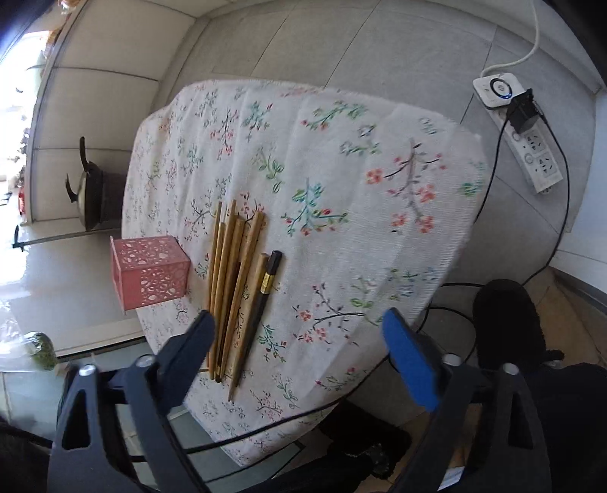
- distance from camera to point (x=408, y=271)? (in centimetres)
- 13.4 cm
- Does point (x=354, y=87) or point (x=315, y=284) sit farther from the camera?
- point (x=354, y=87)
- How far is point (x=478, y=190) from where the picture was taken? (in centimetres)
- 10.5 cm
- Is it the case that point (x=324, y=118) lies farther from the camera than point (x=150, y=176)? Reply YES or NO.
- NO
